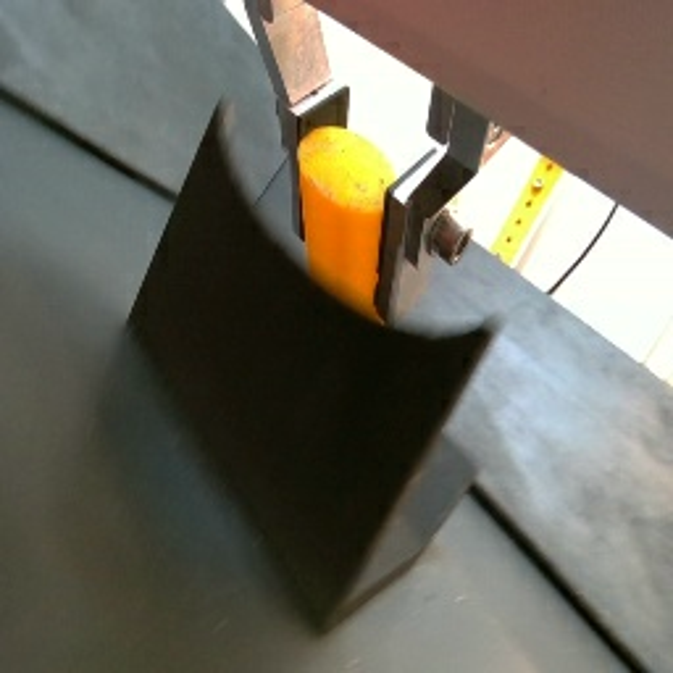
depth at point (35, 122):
29.1 cm
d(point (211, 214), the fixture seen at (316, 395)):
6.8 cm
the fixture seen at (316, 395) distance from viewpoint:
11.7 cm
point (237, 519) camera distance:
12.1 cm
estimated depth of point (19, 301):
13.0 cm
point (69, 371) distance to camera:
12.1 cm
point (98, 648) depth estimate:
7.2 cm
